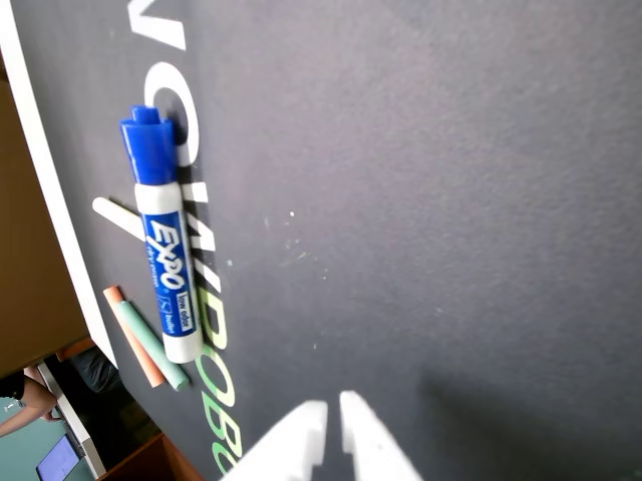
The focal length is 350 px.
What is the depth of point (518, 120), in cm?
6.2
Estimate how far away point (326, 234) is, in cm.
10.2
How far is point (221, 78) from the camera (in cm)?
11.0
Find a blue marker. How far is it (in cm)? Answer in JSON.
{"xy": [147, 135], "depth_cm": 12.8}
